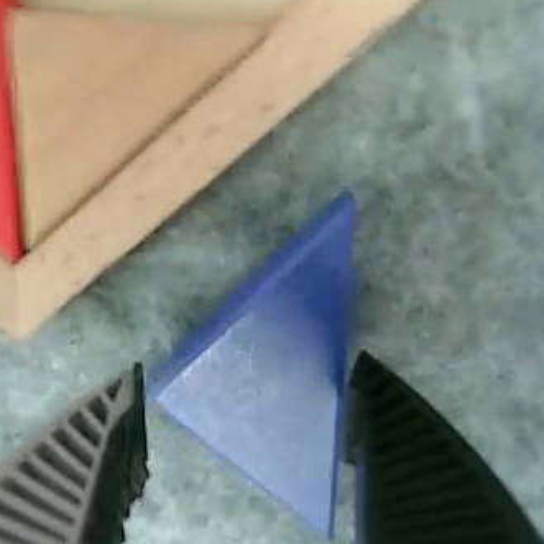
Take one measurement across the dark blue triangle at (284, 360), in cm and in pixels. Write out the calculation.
Real size ≈ 2.9 cm
Edge pixels: (172, 353), (347, 365)
Size in pixels = √((347 - 172)² + (365 - 353)²) = 175 px
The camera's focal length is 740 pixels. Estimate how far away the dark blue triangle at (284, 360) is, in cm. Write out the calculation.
Distance = focal length · real size / size in pixels = 740 · 2.9 / 175 = 12.3 cm
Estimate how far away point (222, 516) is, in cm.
14.9
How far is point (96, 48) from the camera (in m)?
0.101
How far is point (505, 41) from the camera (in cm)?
11.0
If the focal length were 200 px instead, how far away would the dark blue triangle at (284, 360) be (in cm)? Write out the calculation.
Distance = focal length · real size / size in pixels = 200 · 2.9 / 175 = 3.3 cm
